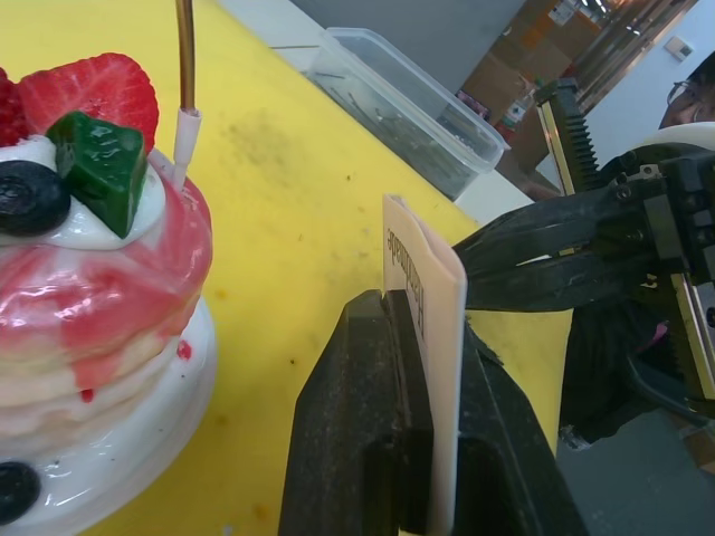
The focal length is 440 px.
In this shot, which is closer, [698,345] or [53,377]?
[53,377]

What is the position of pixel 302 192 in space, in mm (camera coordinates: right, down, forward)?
(-36, -48, 285)

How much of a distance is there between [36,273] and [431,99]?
0.494m

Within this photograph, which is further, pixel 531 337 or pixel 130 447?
pixel 531 337

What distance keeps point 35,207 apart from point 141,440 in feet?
0.261

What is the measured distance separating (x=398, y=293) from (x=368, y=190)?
0.258 m

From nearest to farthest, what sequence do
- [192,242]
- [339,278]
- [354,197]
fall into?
[192,242]
[339,278]
[354,197]

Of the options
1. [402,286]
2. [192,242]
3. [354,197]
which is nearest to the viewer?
[402,286]

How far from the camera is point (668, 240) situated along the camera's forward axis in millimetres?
130

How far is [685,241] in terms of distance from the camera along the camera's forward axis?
0.421 feet

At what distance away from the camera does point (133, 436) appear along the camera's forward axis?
0.130 m

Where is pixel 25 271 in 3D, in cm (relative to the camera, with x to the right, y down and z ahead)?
(-6.5, 0.1, 8.6)

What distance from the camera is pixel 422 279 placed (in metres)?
0.066

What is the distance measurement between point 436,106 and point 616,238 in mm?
423

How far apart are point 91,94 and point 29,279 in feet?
0.167

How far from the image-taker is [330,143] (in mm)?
353

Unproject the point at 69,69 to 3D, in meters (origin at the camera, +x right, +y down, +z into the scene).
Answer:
(-0.072, -0.049, 0.109)

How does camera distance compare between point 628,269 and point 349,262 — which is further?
point 349,262

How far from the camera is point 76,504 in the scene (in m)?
0.115

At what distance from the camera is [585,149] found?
159 mm

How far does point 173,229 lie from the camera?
0.115m

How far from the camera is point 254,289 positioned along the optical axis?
208mm

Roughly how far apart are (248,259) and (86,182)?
0.426 feet
